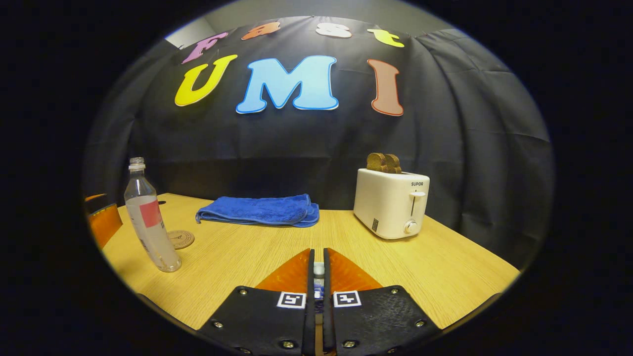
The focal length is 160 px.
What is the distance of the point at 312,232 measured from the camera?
366 millimetres

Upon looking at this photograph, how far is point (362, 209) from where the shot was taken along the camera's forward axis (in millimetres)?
411

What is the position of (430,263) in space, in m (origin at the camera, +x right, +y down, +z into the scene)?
(0.208, 0.171, 0.196)

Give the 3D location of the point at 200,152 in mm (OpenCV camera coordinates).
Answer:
(-434, -126, 461)

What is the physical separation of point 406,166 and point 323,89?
43.6 cm

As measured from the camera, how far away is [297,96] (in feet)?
1.472

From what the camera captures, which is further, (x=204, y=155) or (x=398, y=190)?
(x=204, y=155)

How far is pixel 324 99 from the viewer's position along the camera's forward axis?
0.457 meters

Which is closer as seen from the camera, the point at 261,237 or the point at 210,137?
the point at 261,237

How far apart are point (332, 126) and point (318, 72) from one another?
25.1 centimetres

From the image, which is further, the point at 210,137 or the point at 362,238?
the point at 210,137

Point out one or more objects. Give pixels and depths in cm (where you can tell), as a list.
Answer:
- toaster (393,202): 28.9 cm
- pale wooden counter (237,257): 22.8 cm
- towel (257,210): 41.0 cm
- bottle (149,222)

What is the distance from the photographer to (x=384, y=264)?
0.225 m

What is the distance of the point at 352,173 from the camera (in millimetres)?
513

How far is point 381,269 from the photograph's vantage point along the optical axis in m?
0.210

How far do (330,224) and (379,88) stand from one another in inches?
22.63

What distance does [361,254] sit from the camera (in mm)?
263

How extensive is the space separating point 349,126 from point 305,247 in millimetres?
423
